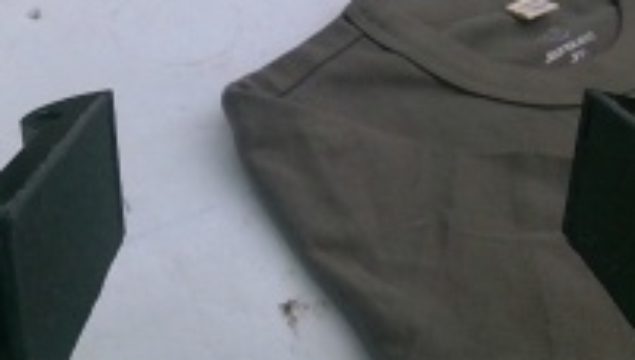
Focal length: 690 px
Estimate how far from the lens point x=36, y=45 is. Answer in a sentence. It's about 24.3 cm away.
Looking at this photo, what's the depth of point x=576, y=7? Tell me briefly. 28.7 cm.
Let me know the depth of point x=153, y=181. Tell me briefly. 20.8 cm or so.
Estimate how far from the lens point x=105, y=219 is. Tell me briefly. Maybe 10.2 cm.
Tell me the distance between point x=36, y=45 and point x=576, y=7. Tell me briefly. About 21.7 cm.
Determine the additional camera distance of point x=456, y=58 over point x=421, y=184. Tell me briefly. About 3.5 cm further away.
